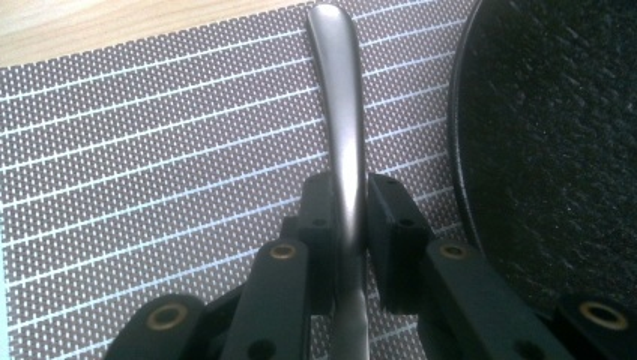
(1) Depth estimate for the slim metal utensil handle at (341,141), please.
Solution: 9.8 centimetres.
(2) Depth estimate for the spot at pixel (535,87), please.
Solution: 10.8 centimetres.
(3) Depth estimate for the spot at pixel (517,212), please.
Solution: 9.6 centimetres.
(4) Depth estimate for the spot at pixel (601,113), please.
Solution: 11.2 centimetres.
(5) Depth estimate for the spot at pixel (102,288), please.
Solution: 10.1 centimetres.
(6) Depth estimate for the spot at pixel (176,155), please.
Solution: 11.2 centimetres.
